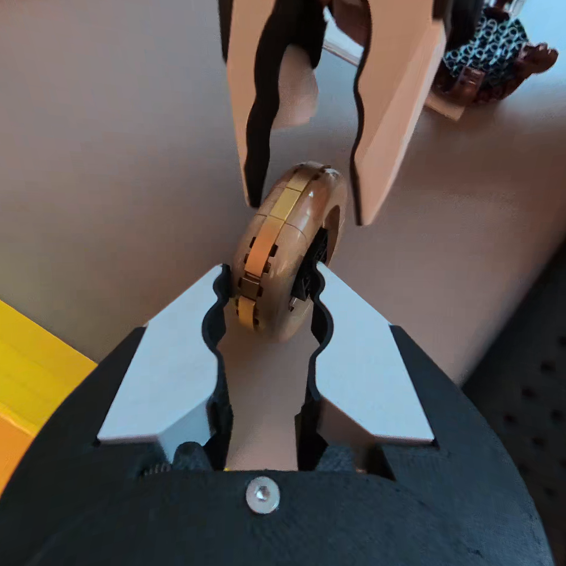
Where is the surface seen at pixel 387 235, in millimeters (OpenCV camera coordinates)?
(78, -35, 226)

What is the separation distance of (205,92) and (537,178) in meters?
0.264

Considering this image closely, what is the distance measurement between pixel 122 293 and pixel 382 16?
0.690 feet

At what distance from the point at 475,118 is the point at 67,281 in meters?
0.334

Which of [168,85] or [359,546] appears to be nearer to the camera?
[359,546]

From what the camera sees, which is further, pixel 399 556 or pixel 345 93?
pixel 345 93

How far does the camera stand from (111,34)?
227 millimetres

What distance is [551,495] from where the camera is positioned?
19.4 cm

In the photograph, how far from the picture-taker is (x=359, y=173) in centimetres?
11.5

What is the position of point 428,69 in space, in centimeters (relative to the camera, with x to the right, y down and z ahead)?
(4.7, -7.0, 10.1)

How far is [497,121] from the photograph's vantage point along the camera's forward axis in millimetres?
238

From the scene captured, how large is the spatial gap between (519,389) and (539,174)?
0.163 meters

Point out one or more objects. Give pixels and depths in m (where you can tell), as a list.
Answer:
- tan lego ring (285, 256)
- brown lego build (488, 61): 0.223 m
- grey table (75, 132): 0.218 m

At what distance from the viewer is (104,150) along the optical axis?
21.9cm

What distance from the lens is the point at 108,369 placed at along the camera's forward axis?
76mm

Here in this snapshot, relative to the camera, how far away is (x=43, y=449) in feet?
0.189

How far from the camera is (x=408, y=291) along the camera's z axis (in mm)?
223
